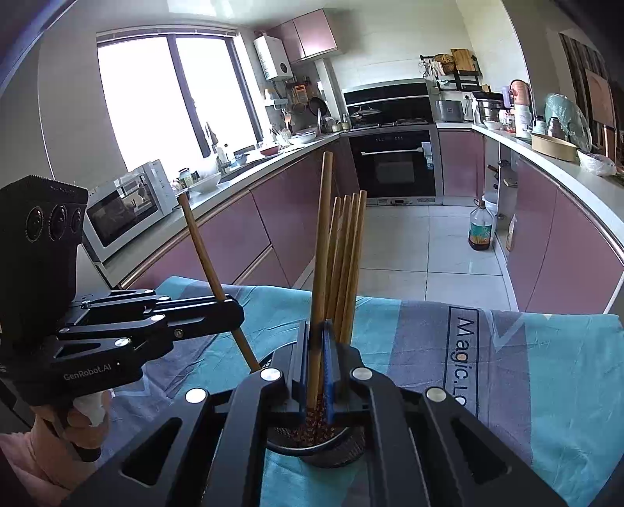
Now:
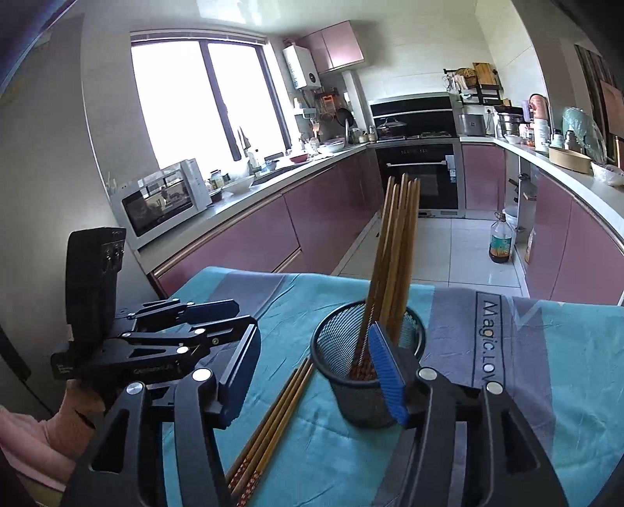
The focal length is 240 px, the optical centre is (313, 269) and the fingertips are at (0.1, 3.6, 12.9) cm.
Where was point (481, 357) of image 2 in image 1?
[451, 388]
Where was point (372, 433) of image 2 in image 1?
[325, 472]
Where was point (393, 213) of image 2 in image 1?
[336, 232]
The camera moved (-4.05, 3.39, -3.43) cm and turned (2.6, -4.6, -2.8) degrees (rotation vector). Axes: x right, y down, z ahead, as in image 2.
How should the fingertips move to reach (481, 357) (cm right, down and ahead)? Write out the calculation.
Match in image 1: (451, 388)
Lens distortion: too large to triangulate
Depth by eye ≈ 20.2 cm
Right of the camera ≈ 18.3 cm
Down from the camera ≈ 9.6 cm
From the fingertips = (right, down, depth) - fingertips = (18.3, 9.6, 20.2) - (0.1, 3.6, 12.9) = (18.2, 6.0, 7.3) cm
Between the fingers? no
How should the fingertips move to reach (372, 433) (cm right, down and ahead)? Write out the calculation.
Match in image 1: (325, 472)
Lens distortion: too large to triangulate
Depth by eye ≈ 18.1 cm
Right of the camera ≈ 5.5 cm
Down from the camera ≈ 15.3 cm
From the fingertips = (right, down, depth) - fingertips = (5.5, 15.3, 18.1) - (0.1, 3.6, 12.9) = (5.4, 11.7, 5.2) cm
Between the fingers? no
